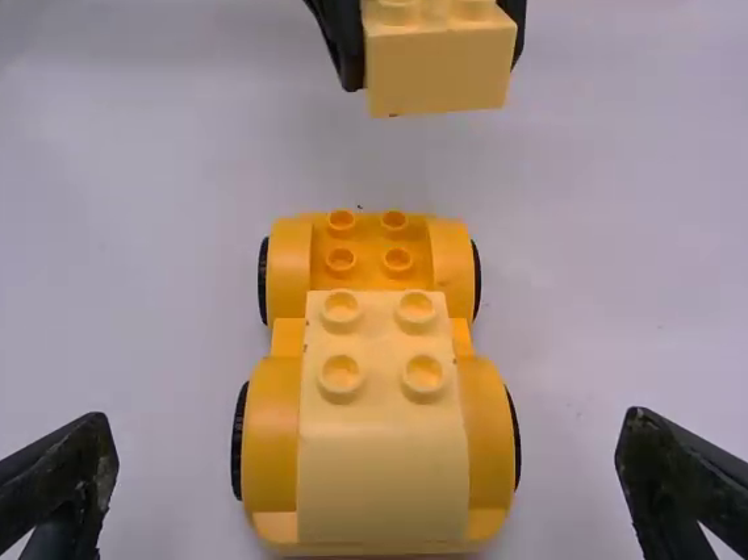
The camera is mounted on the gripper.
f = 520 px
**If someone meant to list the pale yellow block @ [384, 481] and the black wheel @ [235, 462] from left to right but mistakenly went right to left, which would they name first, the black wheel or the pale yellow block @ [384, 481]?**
The pale yellow block.

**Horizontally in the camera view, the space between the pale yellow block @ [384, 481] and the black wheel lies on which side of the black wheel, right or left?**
Right.

